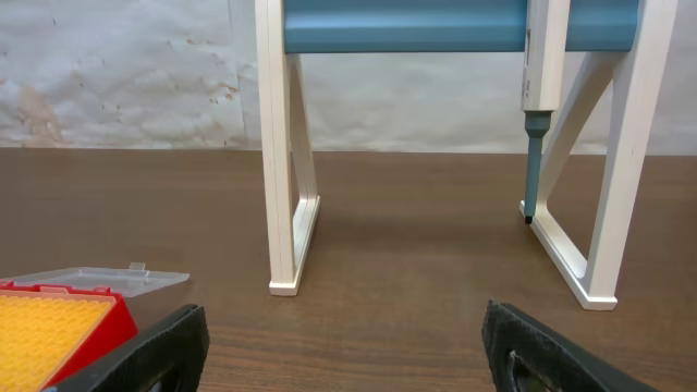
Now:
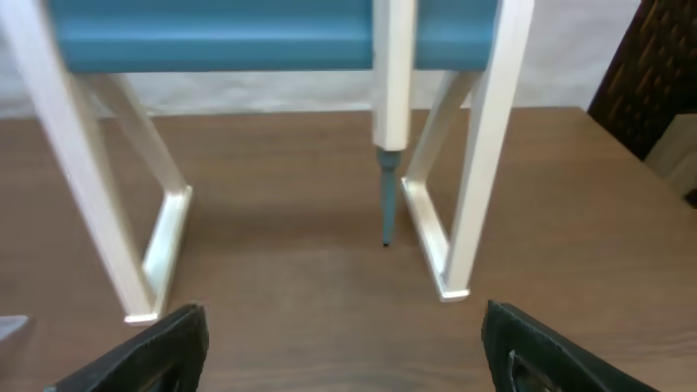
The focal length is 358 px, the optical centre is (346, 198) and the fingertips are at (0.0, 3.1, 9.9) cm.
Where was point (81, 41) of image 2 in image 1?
[300, 29]
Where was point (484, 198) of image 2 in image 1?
[632, 192]
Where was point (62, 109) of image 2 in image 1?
[278, 84]
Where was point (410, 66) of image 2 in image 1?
[565, 37]
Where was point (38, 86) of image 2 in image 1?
[264, 63]
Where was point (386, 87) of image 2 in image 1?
[543, 53]
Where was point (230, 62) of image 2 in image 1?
[409, 44]
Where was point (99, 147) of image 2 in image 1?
[288, 126]
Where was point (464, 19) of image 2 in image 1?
[610, 5]
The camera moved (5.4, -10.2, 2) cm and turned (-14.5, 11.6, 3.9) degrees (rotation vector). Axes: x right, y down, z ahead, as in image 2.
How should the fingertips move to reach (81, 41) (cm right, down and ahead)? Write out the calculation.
In image 1: (300, 29)
Lens distortion: small
Corrected for the turn = (300, 29) rotated by (14.5, -11.6, -3.9) degrees = (189, -108)
Disparity in y = -108 - 41 = -149 px
Pixels from centre = -108 - 198 = -306 px
Depth = (focal length * move down - pixels from centre * move ahead) / disparity = (358 * (-10.2) - (-306) * 2) / (-149) = (-3651.6 - (-612)) / (-149) = -3039.6 / (-149) = 20.4 cm
Right of the camera ~ -15.3 cm
Down from the camera ~ -9.0 cm
From the fingertips = (right, down, depth) - fingertips = (-15.3, -9.0, 20.4) - (0.0, 3.1, 9.9) = (-15.3, -12.1, 10.5) cm
Is that point where the fingertips would close? no
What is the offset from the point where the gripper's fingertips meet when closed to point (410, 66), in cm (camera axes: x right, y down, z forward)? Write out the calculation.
In image 1: (565, 37)
Lens distortion: small
Corrected for the turn = (565, 37) rotated by (14.5, -11.6, -3.9) degrees = (486, -78)
Disparity in y = -78 - 66 = -144 px
Pixels from centre = -78 - 198 = -276 px
Depth = (focal length * move down - pixels from centre * move ahead) / disparity = (358 * (-10.2) - (-276) * 2) / (-144) = (-3651.6 - (-552)) / (-144) = -3099.6 / (-144) = 21.5 cm
Right of the camera = (x - centre x) * depth / focal length = (410 - 346) * 21.5 / 358 = 3.8 cm
Down from the camera = (y - centre y) * depth / focal length = (66 - 198) * 21.5 / 358 = -7.9 cm
From the fingertips = (right, down, depth) - fingertips = (3.8, -7.9, 21.5) - (0.0, 3.1, 9.9) = (3.8, -11.0, 11.6) cm
Is that point where the fingertips would close? no
